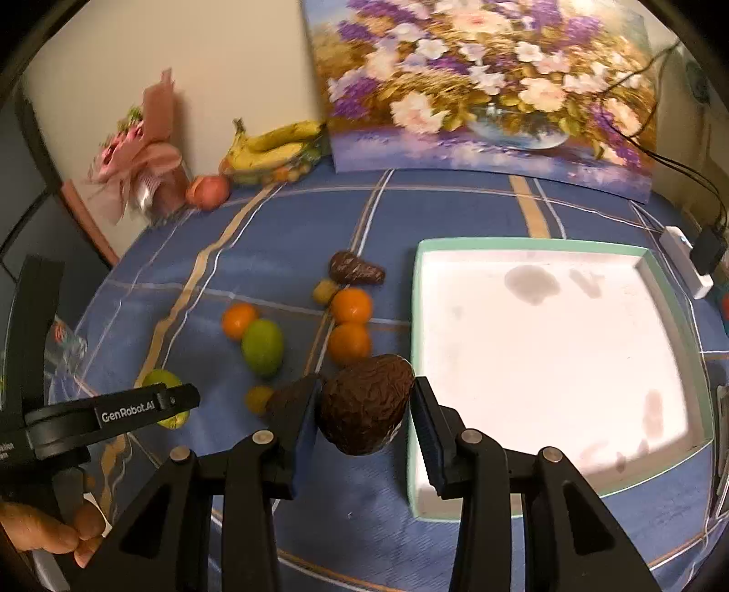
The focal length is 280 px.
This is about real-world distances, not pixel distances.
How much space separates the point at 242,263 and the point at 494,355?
0.302 metres

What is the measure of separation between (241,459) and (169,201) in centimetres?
63.4

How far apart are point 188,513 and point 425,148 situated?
0.461 m

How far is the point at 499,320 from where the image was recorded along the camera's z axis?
8.41 inches

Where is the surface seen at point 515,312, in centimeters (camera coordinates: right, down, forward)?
(13.0, 0.0, 21.4)

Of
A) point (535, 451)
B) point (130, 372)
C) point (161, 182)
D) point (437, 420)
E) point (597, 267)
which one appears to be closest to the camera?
point (437, 420)

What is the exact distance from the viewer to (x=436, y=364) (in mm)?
204

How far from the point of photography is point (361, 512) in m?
0.151

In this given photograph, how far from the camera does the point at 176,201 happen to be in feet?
1.592

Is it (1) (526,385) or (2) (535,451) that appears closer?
(2) (535,451)

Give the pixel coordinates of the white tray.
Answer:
(675, 314)

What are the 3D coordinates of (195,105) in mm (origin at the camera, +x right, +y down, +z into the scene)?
(-387, -477, 422)

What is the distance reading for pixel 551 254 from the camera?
0.228 metres

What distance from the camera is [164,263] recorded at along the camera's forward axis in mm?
390

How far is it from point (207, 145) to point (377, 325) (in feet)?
2.039

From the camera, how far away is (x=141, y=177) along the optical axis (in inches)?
14.30

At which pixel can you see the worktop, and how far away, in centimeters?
(283, 228), 35.5 centimeters

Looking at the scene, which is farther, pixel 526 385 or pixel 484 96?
pixel 484 96

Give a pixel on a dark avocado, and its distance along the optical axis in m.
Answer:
[365, 403], 0.093 m

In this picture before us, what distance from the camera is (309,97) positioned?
1.316 ft
